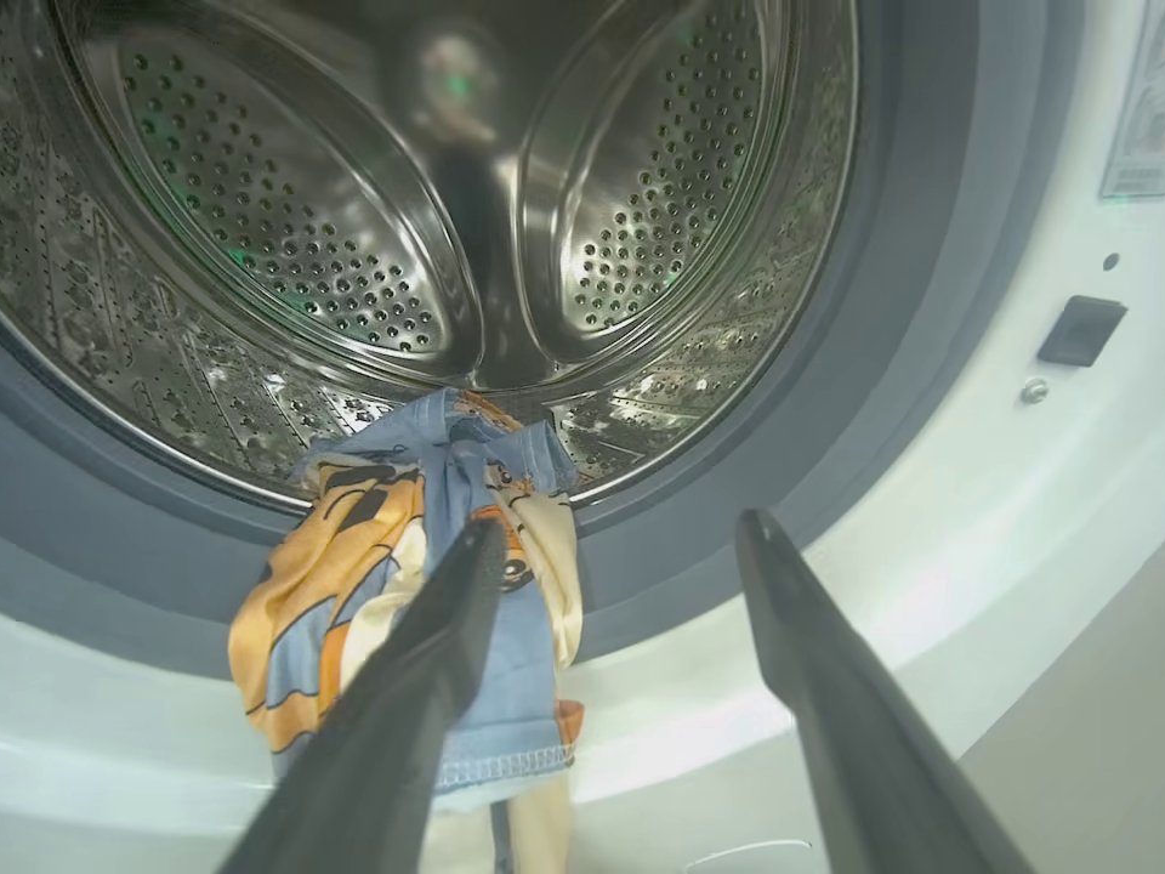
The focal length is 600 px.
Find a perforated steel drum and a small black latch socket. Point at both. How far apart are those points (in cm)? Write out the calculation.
Perforated steel drum: at (289, 210), depth ≈ 44.2 cm
Small black latch socket: at (1087, 323), depth ≈ 16.9 cm
Offset in the image plane ≈ 42.4 cm
Depth offset = 44.2 - 16.9 = 27.3 cm
Straight-line distance = √(offset in the image plane² + depth offset²) = √(42.4² + 27.3²) = 50.4 cm
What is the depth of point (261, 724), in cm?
19.8
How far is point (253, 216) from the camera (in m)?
0.439
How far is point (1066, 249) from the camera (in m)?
0.157
